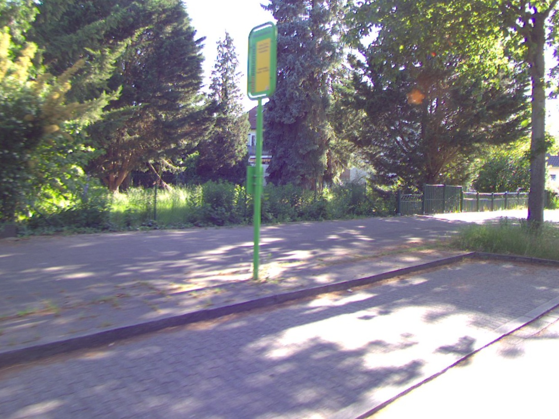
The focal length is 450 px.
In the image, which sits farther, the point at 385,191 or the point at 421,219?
the point at 385,191

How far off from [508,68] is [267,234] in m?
9.01

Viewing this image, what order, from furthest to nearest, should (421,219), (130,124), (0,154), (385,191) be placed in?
(130,124) > (385,191) > (421,219) > (0,154)

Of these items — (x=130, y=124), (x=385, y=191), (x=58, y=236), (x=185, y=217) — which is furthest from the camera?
(x=130, y=124)

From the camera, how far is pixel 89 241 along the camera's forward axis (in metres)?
7.64

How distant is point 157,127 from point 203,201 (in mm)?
10458

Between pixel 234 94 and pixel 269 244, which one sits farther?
pixel 234 94

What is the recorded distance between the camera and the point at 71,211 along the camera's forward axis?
32.5ft

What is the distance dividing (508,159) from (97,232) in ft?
115

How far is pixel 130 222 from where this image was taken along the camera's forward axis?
10.9 metres

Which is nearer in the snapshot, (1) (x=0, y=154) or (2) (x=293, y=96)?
(1) (x=0, y=154)

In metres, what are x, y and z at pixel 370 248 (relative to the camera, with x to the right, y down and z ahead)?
(1.67, 0.70, 8.76)

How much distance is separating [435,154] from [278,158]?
8.27 metres

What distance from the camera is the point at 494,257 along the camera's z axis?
9532 mm

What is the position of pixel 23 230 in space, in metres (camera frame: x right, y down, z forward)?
(-4.67, 0.38, 7.90)

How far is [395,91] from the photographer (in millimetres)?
17812

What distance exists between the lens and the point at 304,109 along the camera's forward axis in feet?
81.8

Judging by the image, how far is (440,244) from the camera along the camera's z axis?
9996 mm

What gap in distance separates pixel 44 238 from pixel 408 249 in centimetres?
669

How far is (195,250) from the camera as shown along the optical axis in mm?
7434

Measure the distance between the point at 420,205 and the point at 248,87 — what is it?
13973 mm

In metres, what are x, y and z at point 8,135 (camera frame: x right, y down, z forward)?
(-4.57, -1.19, 7.20)

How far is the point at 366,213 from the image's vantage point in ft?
52.6
